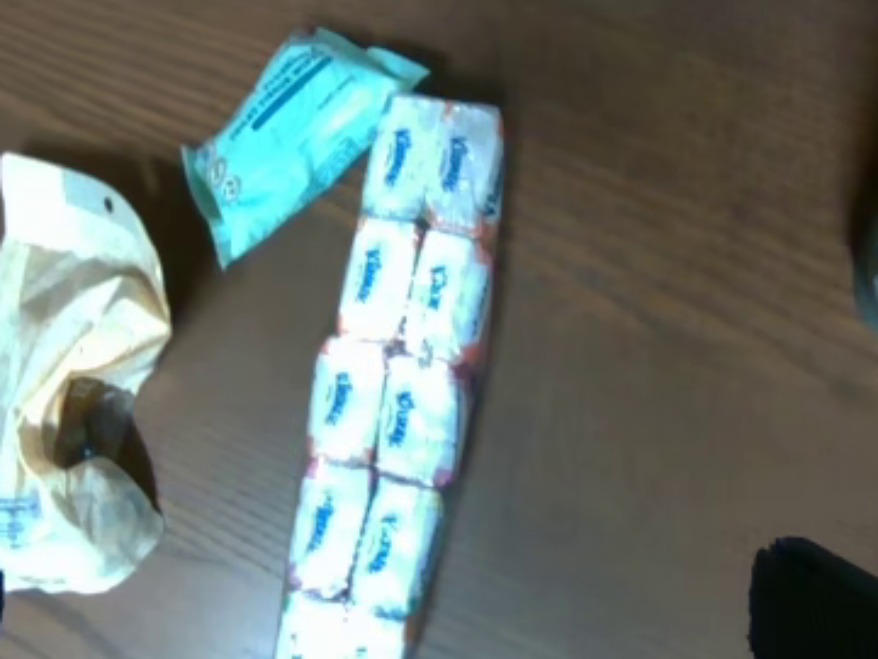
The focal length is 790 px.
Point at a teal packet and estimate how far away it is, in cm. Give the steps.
Location: (300, 132)
Endpoints: (207, 222), (368, 50)
Span in the image = √((368 − 207)² + (222 − 50)²) = 236 px
Physical span ≈ 11.3 cm
Depth = focal length × physical span ÷ span in the image = 790 × 11.3 ÷ 236 = 37.8 cm
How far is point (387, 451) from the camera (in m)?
0.334
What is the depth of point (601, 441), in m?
0.387
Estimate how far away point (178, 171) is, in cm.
42.2
